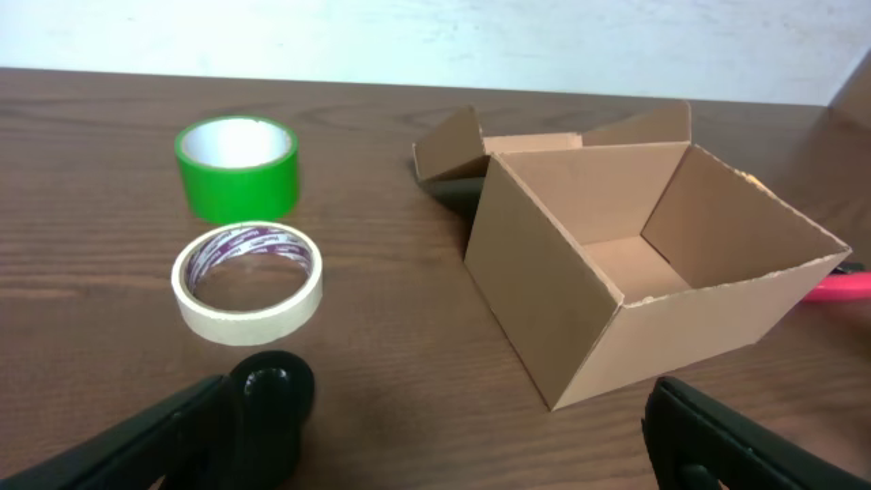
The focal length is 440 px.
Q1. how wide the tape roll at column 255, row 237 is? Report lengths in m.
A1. 0.087

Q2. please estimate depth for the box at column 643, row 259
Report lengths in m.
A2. 0.392

